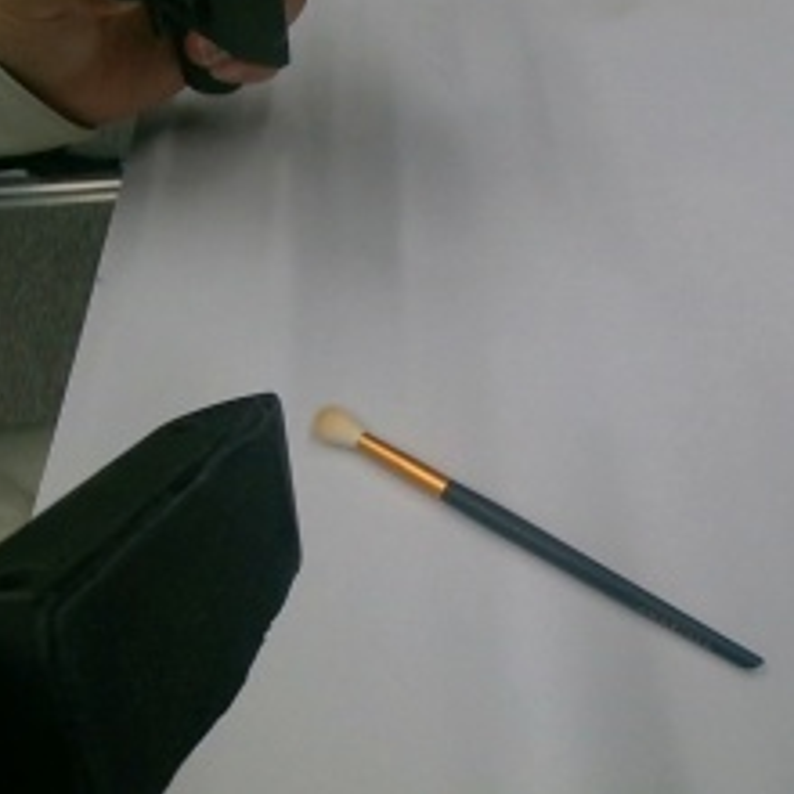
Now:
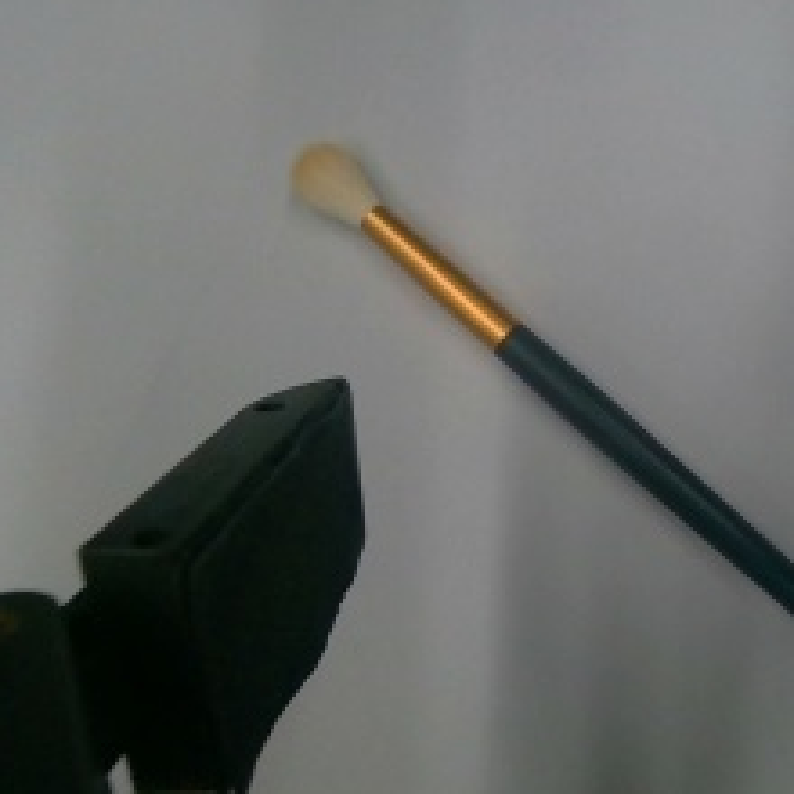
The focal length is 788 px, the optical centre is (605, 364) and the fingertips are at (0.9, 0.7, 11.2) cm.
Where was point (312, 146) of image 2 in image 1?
[325, 406]
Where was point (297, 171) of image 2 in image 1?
[317, 419]
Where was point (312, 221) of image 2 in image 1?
[324, 449]
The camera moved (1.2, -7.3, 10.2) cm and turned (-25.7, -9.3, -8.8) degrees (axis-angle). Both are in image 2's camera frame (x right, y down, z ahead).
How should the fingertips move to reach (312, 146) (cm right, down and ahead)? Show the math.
Same point in image 1: (325, 406)
Lens distortion: small
Corrected for the turn = (325, 406) rotated by (25.7, 9.3, 8.8) degrees = (470, 5)
Disparity in x = 470 - 312 = 158 px
Pixels from centre = 470 - 605 = -135 px
Depth = (focal length * move right - pixels from centre * move ahead) / disparity = (788 * 1.2 - (-135) * 10.2) / 158 = (945.6 - (-1377)) / 158 = 2322.6 / 158 = 14.7 cm
Right of the camera = (x - centre x) * depth / focal length = (312 - 605) * 14.7 / 788 = -5.5 cm
Down from the camera = (y - centre y) * depth / focal length = (146 - 364) * 14.7 / 788 = -4.1 cm
Offset = (right, down, depth) - fingertips = (-5.5, -4.1, 14.7) - (0.9, 0.7, 11.2) = (-6.4, -4.8, 3.5) cm
Between the fingers? no
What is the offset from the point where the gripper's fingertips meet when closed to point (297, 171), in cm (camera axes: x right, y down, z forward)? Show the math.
Same point in image 1: (317, 419)
Lens distortion: small
Corrected for the turn = (317, 419) rotated by (25.7, 9.3, 8.8) degrees = (462, 19)
Disparity in x = 462 - 297 = 165 px
Pixels from centre = 462 - 605 = -143 px
Depth = (focal length * move right - pixels from centre * move ahead) / disparity = (788 * 1.2 - (-143) * 10.2) / 165 = (945.6 - (-1458.6)) / 165 = 2404.2 / 165 = 14.6 cm
Right of the camera = (x - centre x) * depth / focal length = (297 - 605) * 14.6 / 788 = -5.7 cm
Down from the camera = (y - centre y) * depth / focal length = (171 - 364) * 14.6 / 788 = -3.6 cm
Offset = (right, down, depth) - fingertips = (-5.7, -3.6, 14.6) - (0.9, 0.7, 11.2) = (-6.6, -4.3, 3.4) cm
Between the fingers? no
